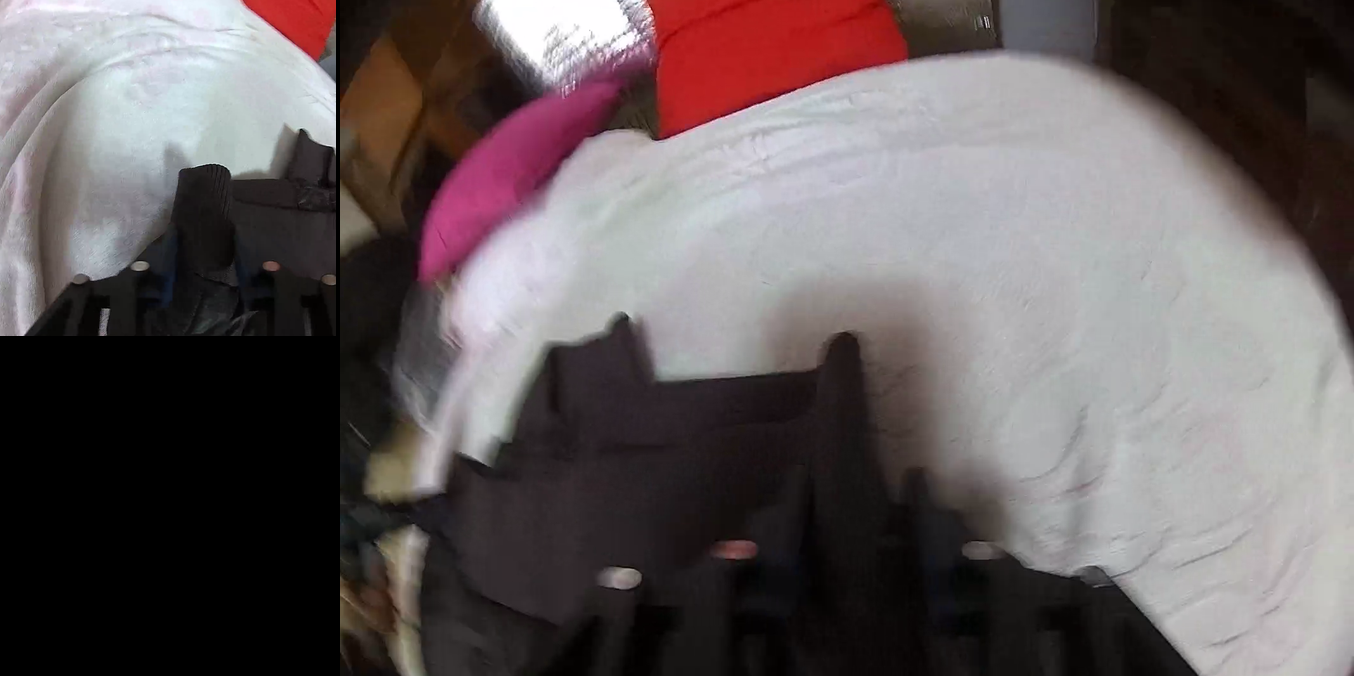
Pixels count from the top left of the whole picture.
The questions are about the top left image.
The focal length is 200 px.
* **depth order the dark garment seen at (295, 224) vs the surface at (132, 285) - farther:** the dark garment seen at (295, 224)
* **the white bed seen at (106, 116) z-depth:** 16.1 centimetres
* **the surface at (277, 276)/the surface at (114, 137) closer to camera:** the surface at (277, 276)
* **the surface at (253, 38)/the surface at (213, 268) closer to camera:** the surface at (213, 268)
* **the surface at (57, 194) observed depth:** 13.2 centimetres
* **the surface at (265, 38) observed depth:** 32.0 centimetres
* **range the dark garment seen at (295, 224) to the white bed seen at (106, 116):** 19.7 centimetres
